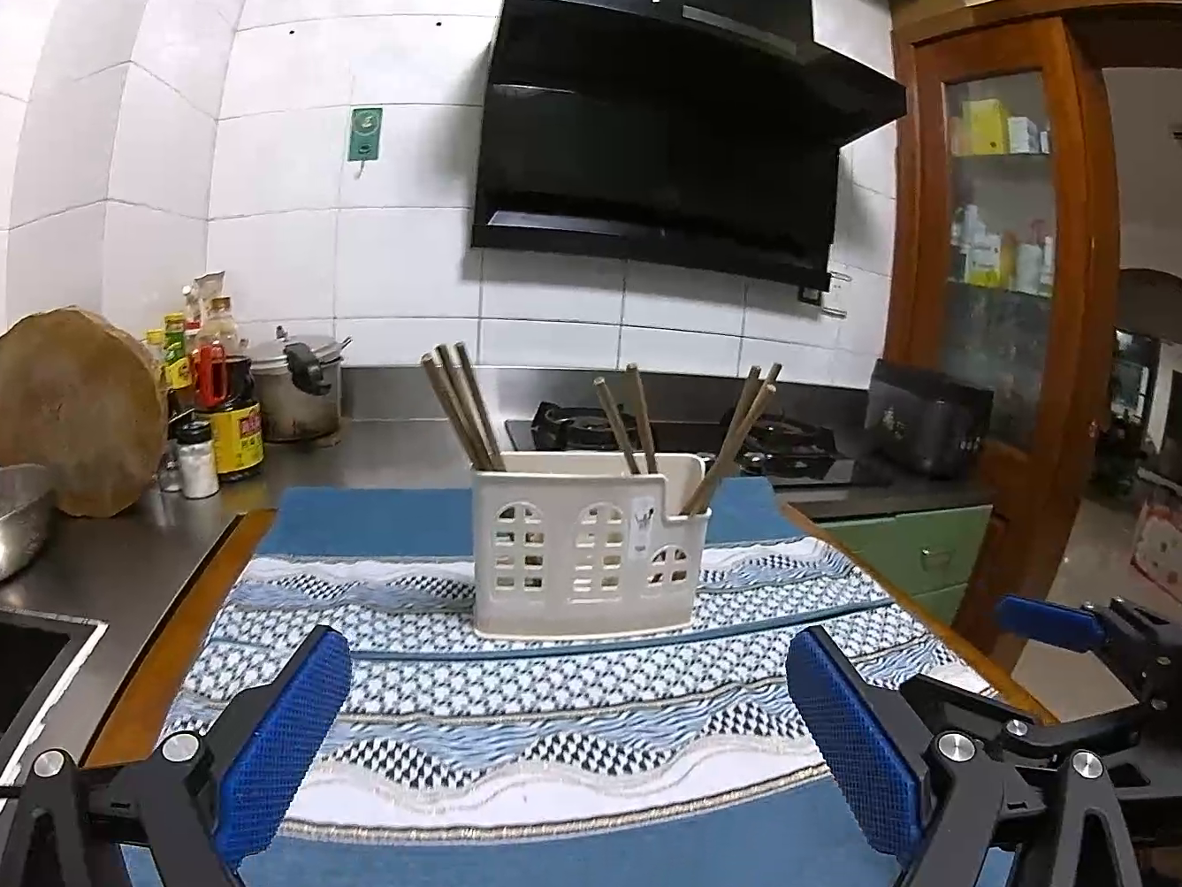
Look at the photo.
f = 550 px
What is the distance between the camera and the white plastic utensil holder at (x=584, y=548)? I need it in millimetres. 417 mm.
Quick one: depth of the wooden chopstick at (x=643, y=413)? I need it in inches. 14.8 in.
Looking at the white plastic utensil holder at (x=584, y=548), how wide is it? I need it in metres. 0.187 m.
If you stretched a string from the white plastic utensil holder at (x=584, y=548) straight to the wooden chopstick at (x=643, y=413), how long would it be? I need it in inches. 4.5 in.
